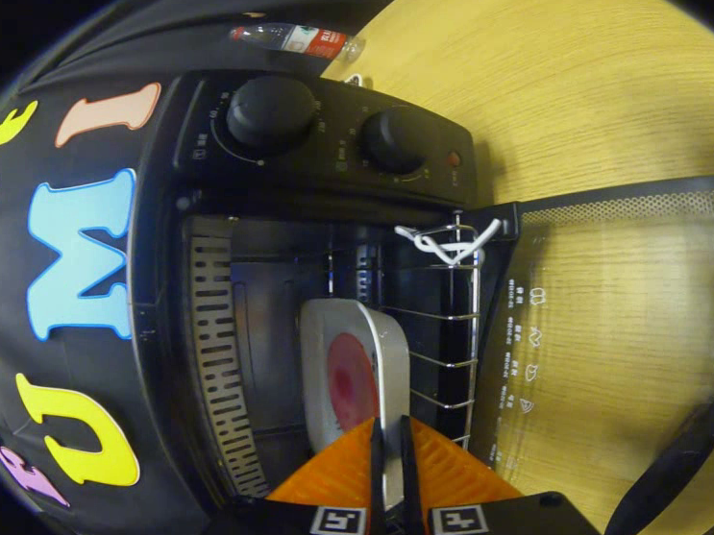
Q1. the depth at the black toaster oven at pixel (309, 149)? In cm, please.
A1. That's 12.7 centimeters.

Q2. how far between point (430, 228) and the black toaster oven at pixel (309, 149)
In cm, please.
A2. approx 8.1 centimeters

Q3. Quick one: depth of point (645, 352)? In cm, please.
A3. 8.7 centimeters from the camera.

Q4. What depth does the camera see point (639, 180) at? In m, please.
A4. Maybe 0.100 meters.

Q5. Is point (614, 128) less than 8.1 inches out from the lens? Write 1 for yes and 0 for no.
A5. 1

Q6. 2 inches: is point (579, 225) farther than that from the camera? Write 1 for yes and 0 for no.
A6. 1

